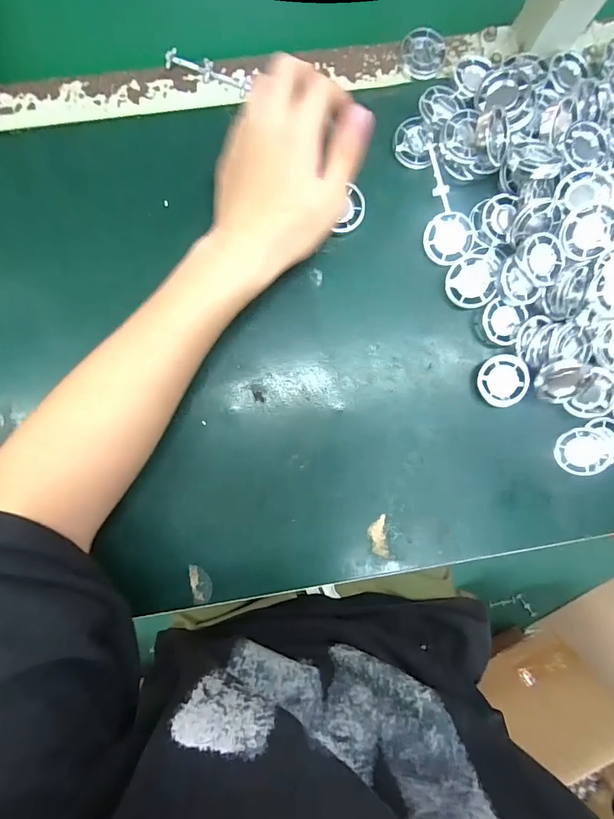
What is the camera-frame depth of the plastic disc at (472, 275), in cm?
31.7
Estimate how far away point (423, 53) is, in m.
0.33
